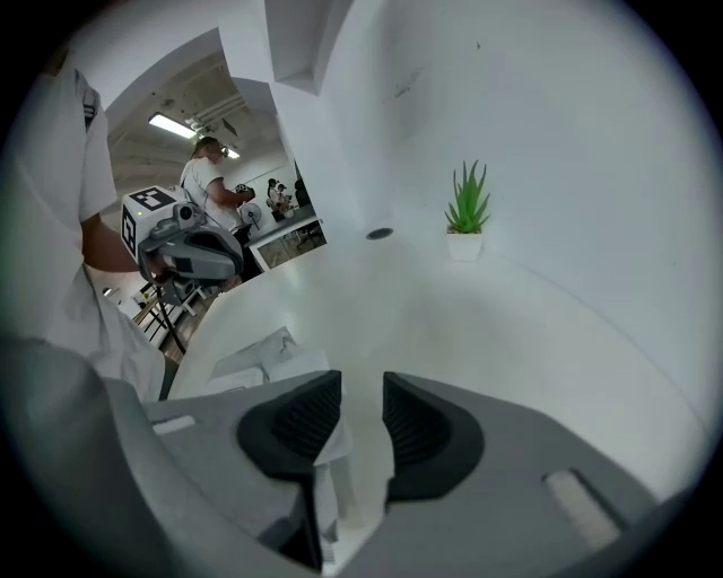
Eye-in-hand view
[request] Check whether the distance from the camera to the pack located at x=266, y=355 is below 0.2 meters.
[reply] Yep.
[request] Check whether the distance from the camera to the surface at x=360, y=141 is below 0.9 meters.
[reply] Yep.
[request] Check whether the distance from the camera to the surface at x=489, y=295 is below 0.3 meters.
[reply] Yep.
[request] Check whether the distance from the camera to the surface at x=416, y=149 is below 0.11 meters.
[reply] Nope.
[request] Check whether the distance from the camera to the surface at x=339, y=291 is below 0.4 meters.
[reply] Yep.
